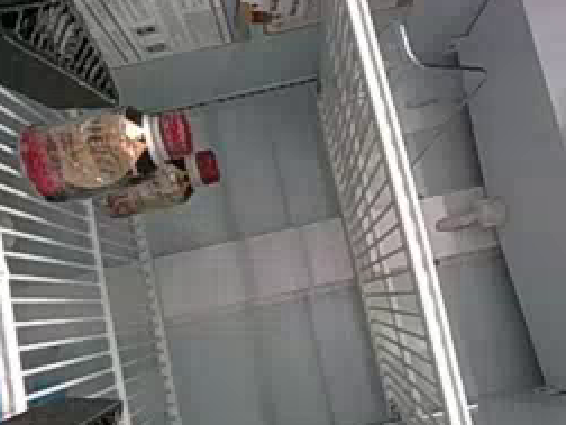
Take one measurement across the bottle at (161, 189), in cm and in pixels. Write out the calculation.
Physical size ≈ 12.8 cm
Edges: (112, 217), (214, 160)
Apparent size = √((214 − 112)² + (217 − 160)²) = 117 px
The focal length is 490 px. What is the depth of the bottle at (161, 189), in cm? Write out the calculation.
Distance = focal length × physical size / apparent size = 490 × 12.8 / 117 = 53.6 cm
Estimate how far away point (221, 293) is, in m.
0.65
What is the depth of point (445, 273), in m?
0.66
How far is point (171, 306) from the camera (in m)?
0.65
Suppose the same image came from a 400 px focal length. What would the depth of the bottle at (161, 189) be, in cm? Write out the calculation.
Distance = focal length × physical size / apparent size = 400 × 12.8 / 117 = 43.8 cm
